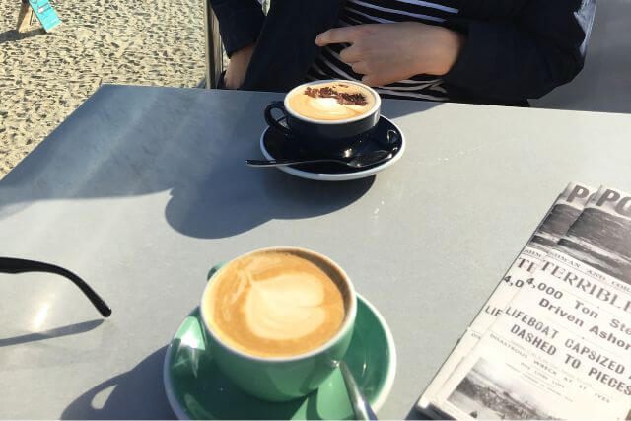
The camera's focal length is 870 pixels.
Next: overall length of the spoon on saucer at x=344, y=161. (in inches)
5.2 inches.
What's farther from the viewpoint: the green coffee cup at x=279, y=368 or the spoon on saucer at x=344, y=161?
The spoon on saucer.
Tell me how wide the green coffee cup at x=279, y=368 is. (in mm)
99 millimetres.
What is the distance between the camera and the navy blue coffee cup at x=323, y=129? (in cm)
77.3 centimetres.
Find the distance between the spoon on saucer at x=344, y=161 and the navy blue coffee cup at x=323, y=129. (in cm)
3.7 centimetres.
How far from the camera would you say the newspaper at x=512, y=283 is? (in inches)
27.1 inches.
